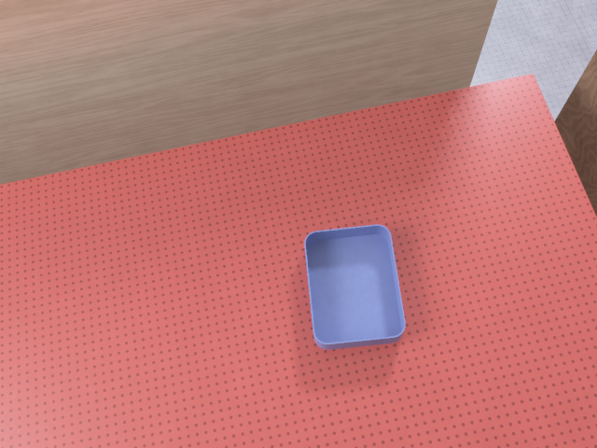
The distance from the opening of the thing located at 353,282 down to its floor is 35 millimetres.
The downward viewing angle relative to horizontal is 66 degrees.
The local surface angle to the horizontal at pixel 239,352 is 0 degrees.
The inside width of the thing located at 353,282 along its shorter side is 128 millimetres.
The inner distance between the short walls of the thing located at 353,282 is 171 millimetres.
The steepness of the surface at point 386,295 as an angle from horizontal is 0 degrees.
